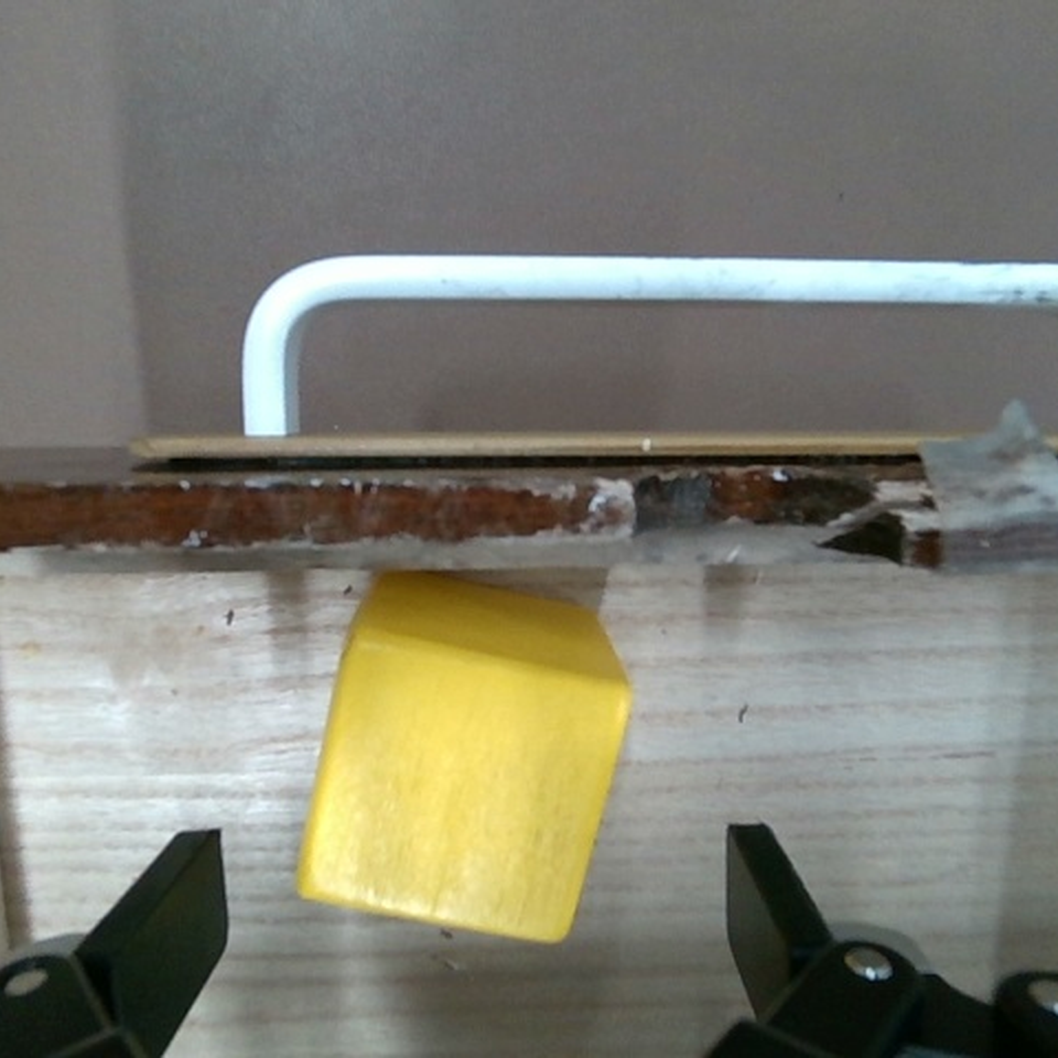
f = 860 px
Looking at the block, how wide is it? 49 millimetres
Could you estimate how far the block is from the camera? 141 millimetres
